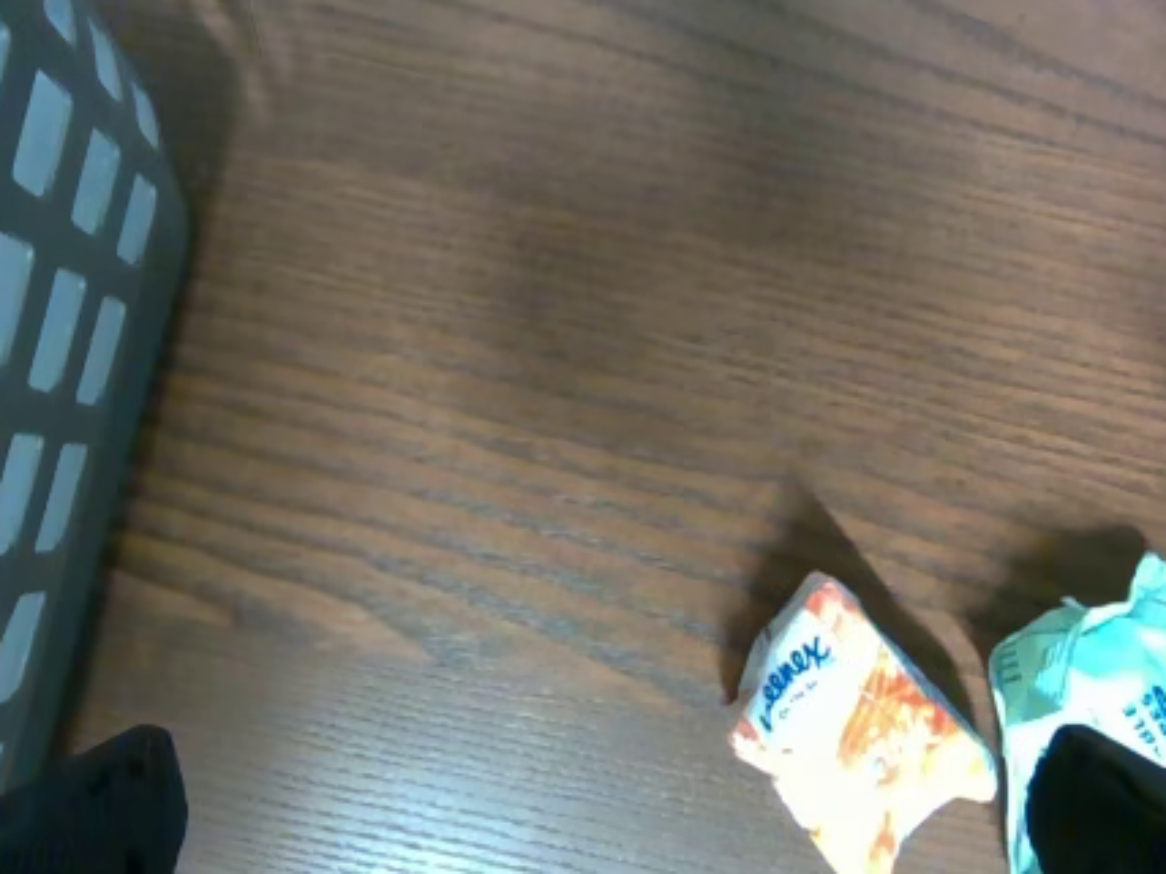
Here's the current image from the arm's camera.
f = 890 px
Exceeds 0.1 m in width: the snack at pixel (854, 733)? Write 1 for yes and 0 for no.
0
